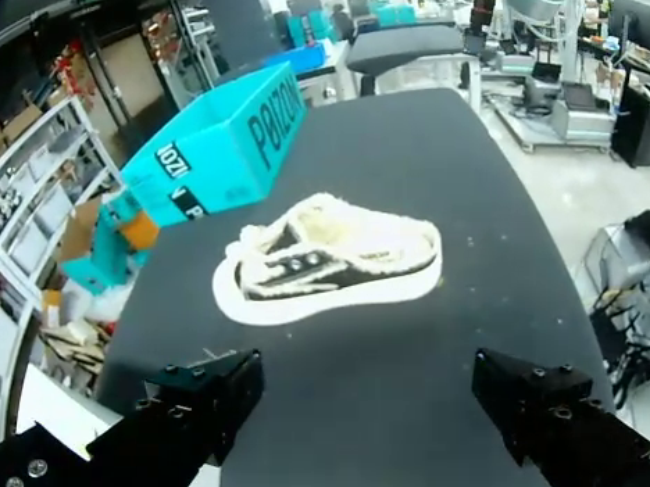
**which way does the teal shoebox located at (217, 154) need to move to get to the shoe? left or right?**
right

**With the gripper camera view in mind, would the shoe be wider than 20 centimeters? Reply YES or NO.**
NO

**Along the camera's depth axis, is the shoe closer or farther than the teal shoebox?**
closer

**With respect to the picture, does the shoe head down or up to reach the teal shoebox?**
up

